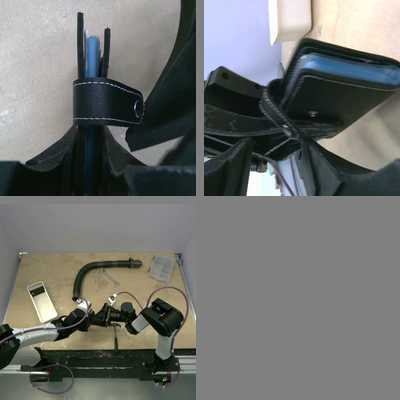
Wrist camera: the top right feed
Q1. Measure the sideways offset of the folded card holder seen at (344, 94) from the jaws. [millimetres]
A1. right 44

